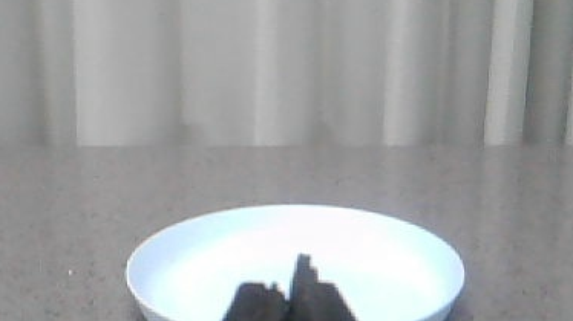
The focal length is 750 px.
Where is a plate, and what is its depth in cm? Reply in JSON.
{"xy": [397, 274], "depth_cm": 43.9}
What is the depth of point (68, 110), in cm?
75.8
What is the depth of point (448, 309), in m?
0.369
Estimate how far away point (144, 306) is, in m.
0.361
